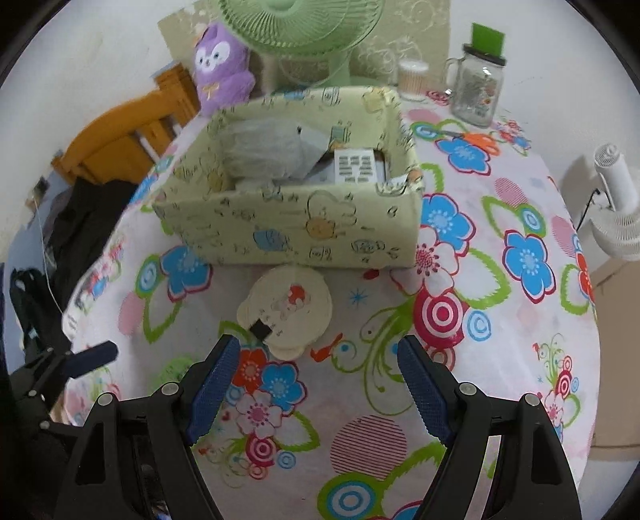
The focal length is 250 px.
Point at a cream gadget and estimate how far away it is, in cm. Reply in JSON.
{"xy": [288, 310], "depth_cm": 19.8}
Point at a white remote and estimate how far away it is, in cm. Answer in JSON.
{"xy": [355, 168], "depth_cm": 23.1}
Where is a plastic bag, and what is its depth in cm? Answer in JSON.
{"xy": [263, 154], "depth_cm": 20.5}
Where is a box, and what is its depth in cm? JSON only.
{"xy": [296, 236], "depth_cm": 17.0}
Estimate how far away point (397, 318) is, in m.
0.191
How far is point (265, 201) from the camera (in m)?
0.138
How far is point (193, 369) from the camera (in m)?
0.082
